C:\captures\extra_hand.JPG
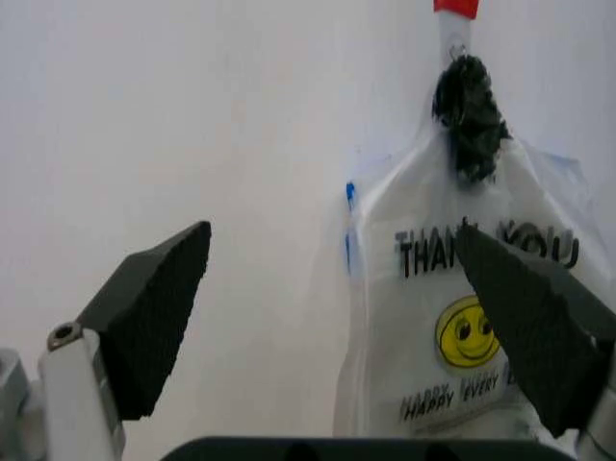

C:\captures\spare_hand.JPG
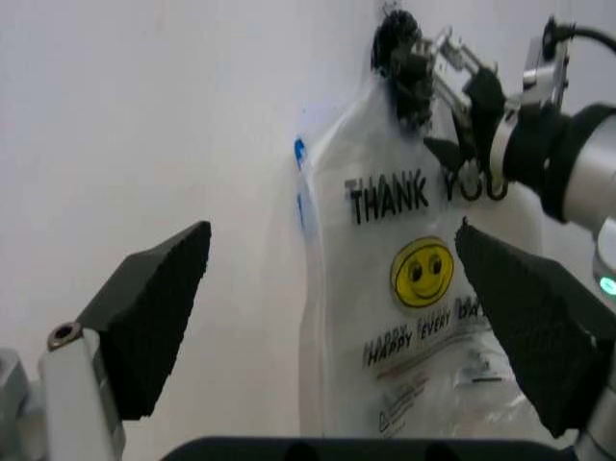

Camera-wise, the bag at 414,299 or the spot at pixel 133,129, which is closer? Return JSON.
{"answer": "spot at pixel 133,129"}

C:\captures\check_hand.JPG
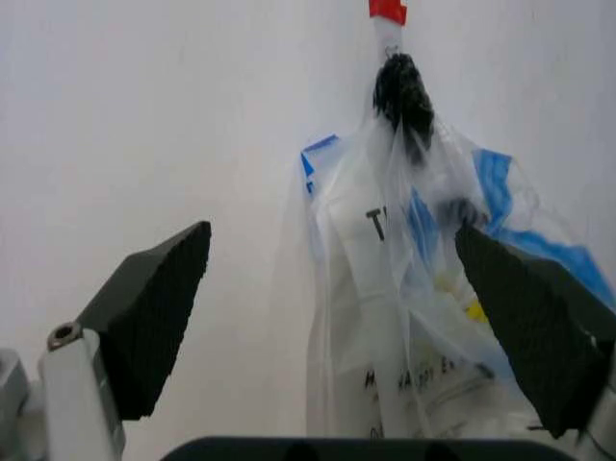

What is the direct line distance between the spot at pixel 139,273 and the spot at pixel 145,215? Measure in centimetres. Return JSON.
{"answer_cm": 33.2}

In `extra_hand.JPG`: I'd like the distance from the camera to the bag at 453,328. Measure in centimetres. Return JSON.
{"answer_cm": 37.8}

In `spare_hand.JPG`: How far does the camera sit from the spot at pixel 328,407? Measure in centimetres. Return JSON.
{"answer_cm": 34.1}

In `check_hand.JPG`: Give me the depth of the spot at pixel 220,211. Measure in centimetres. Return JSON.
{"answer_cm": 40.5}

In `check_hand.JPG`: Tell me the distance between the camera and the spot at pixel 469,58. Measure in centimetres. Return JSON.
{"answer_cm": 47.7}

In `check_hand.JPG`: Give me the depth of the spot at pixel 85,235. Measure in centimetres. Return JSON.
{"answer_cm": 36.9}

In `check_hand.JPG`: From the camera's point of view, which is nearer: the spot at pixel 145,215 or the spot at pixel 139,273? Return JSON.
{"answer": "spot at pixel 139,273"}

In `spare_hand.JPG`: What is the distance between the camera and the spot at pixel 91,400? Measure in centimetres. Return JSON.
{"answer_cm": 6.1}

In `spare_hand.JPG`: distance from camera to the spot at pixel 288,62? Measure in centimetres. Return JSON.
{"answer_cm": 38.5}

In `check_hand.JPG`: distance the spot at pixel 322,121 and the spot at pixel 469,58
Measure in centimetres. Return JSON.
{"answer_cm": 25.1}

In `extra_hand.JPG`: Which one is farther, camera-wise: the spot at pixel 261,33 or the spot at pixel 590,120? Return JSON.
{"answer": "spot at pixel 590,120"}

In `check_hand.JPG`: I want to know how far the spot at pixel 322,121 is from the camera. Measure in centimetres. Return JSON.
{"answer_cm": 42.9}

